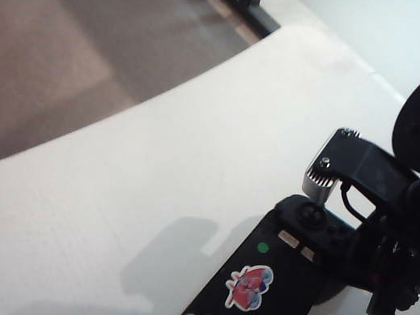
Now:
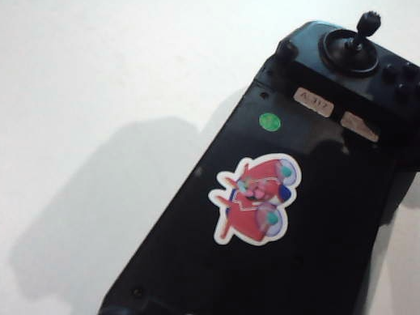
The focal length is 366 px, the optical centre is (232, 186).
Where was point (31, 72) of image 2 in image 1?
[175, 179]
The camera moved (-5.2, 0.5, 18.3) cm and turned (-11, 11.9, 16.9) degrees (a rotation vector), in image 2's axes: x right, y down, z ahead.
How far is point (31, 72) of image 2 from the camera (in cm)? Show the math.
Same point in image 1: (175, 179)
Lens distortion: small
With the camera's turn undone = (175, 179) rotated by (11, -11.9, -16.9) degrees = (82, 136)
Disparity in y = 136 - 72 = 64 px
Pixels from centre = 136 - 186 = -50 px
Depth = (focal length · move down - pixels from centre · move ahead) / disparity = (366 · 0.5 - (-50) · 18.3) / 64 = (183 - (-915)) / 64 = 1098 / 64 = 17.2 cm
